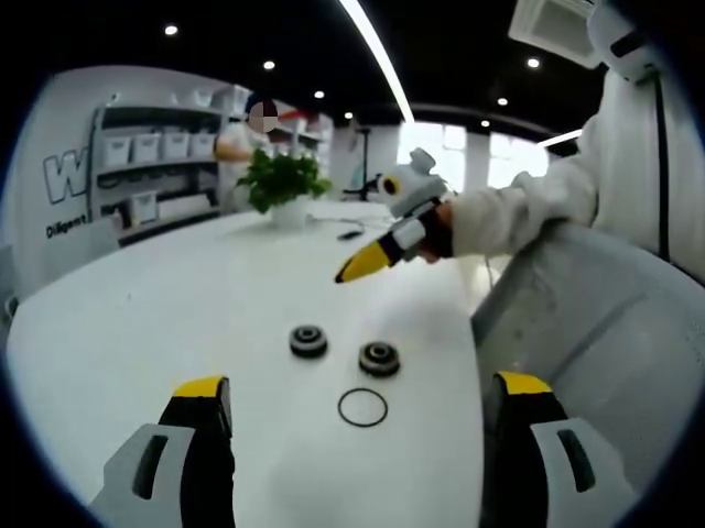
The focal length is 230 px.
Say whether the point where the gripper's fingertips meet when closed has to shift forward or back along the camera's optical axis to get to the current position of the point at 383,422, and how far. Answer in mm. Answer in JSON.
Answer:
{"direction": "forward", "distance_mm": 51}

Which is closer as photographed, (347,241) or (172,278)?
(172,278)

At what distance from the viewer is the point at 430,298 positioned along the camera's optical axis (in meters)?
0.381

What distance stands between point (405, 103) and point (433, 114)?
1.272 metres

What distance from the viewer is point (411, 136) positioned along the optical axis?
469.2cm

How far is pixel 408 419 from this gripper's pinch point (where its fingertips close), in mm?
97

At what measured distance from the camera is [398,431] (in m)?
0.158

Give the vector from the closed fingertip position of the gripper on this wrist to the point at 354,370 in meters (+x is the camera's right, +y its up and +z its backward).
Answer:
(-0.008, -0.045, -0.112)

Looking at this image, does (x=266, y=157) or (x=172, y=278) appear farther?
(x=266, y=157)

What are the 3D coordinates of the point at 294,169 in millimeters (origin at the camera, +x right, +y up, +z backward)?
(-223, 353, -747)

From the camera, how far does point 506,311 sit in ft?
0.915

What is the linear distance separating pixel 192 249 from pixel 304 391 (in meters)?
0.637

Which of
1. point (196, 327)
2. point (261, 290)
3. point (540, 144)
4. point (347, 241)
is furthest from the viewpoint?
point (540, 144)

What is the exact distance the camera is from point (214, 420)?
60mm

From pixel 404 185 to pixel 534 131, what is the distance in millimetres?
6015

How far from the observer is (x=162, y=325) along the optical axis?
24.8cm

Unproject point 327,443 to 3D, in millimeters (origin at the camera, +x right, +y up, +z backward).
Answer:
(-24, -135, -145)

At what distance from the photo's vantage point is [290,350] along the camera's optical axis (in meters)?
0.248

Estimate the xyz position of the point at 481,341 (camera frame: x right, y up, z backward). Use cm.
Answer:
(18.5, -10.6, -30.4)

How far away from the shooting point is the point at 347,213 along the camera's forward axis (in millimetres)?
1208

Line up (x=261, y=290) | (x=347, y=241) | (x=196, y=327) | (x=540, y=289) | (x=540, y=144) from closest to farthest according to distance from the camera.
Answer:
(x=540, y=289)
(x=196, y=327)
(x=261, y=290)
(x=347, y=241)
(x=540, y=144)

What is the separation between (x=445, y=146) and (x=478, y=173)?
0.961 meters

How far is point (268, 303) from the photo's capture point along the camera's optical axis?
0.343 meters

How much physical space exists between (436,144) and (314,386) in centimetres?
559.8

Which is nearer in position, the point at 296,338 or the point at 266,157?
the point at 296,338

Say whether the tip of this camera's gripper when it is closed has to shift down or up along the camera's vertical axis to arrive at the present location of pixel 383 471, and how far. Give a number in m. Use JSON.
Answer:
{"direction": "down", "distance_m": 0.088}

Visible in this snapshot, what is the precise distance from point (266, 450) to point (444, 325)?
27.0cm
